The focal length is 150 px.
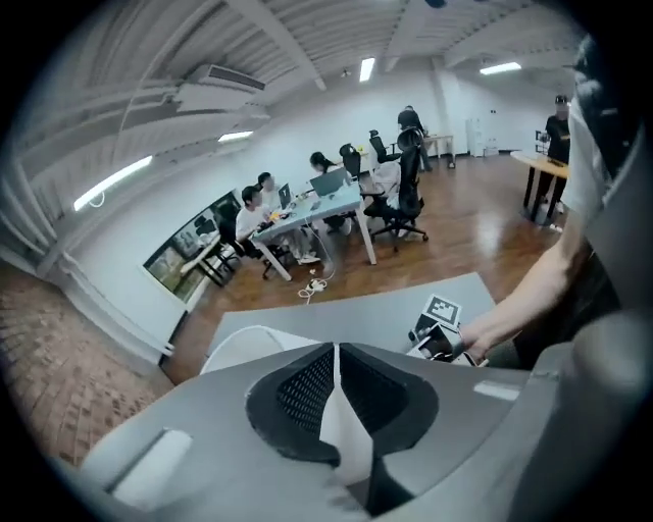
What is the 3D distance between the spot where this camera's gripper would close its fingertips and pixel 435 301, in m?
0.238

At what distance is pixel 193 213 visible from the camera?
8.884 ft

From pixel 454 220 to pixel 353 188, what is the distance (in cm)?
143.5

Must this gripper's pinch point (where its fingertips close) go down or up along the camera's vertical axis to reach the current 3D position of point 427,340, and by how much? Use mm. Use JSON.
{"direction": "down", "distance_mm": 70}

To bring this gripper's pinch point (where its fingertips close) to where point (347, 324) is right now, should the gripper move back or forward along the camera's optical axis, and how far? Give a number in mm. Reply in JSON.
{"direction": "forward", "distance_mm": 378}

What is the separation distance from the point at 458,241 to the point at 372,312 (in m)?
1.652

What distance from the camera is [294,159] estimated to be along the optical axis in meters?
3.505

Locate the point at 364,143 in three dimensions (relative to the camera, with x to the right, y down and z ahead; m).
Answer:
(0.815, -2.945, 3.177)

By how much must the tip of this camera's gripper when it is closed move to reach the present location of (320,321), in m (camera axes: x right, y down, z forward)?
(-0.046, 0.156, 0.422)

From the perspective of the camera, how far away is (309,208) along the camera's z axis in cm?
140.3

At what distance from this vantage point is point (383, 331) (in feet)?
1.396

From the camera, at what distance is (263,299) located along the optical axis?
1932 millimetres

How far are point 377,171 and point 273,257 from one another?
1.547 meters

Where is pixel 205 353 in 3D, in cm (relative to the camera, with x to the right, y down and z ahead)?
(-169.2, 121.5, 156.0)

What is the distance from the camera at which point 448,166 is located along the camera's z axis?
2.939 metres

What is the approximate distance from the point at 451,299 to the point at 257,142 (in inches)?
189.13

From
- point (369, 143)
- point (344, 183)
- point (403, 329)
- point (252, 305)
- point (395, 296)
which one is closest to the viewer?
point (403, 329)

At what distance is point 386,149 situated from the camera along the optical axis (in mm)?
3244

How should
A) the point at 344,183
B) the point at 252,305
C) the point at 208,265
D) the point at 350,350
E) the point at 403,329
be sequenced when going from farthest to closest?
the point at 208,265, the point at 252,305, the point at 344,183, the point at 403,329, the point at 350,350

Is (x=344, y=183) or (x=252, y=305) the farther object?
(x=252, y=305)

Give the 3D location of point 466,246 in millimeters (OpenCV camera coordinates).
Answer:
(1459, -185, 1348)

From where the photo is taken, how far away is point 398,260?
1.577 meters

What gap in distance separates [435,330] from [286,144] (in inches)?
178.59

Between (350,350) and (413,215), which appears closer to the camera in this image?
(350,350)

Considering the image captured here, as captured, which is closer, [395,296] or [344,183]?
[395,296]

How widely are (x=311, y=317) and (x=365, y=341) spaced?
222 mm

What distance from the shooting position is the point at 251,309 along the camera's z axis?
73.57 inches
